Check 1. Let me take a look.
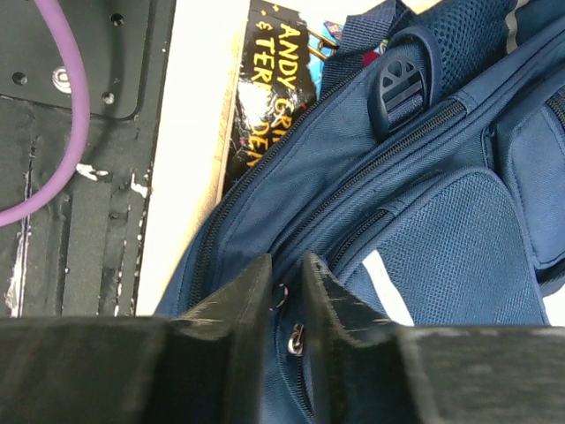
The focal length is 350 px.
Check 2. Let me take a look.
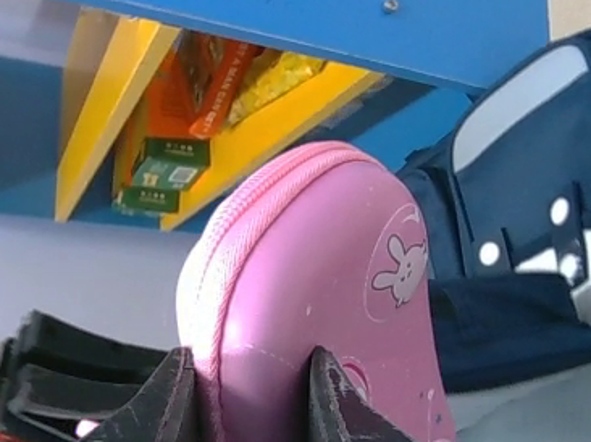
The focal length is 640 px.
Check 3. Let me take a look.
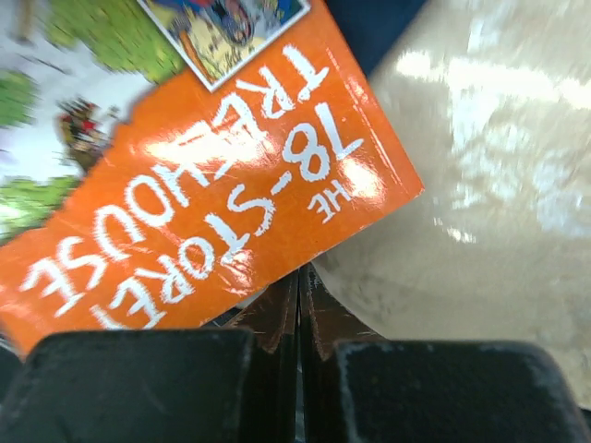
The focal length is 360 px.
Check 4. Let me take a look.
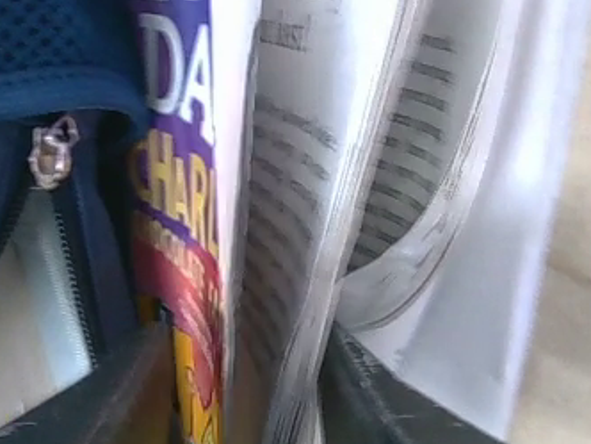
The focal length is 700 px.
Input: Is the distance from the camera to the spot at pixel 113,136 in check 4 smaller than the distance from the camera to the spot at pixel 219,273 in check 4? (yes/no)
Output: No
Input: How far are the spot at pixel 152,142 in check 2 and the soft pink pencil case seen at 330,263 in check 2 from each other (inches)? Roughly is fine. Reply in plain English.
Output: Best guess: 21 inches.
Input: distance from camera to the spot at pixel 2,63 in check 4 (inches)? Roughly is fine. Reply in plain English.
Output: Maybe 5 inches.
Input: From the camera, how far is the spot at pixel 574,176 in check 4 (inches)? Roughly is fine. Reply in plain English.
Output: Estimated at 6 inches.
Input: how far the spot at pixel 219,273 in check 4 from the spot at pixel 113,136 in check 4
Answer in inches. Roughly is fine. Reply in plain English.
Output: Straight line: 2 inches.
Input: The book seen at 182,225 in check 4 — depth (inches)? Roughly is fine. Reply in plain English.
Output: The book seen at 182,225 in check 4 sits about 6 inches away.
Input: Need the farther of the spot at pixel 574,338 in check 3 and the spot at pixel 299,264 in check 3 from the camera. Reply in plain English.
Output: The spot at pixel 574,338 in check 3, I'd say.
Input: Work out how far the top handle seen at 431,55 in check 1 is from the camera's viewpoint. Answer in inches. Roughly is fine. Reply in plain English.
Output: The depth is 7 inches.
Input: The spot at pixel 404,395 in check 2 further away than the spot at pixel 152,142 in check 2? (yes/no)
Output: No
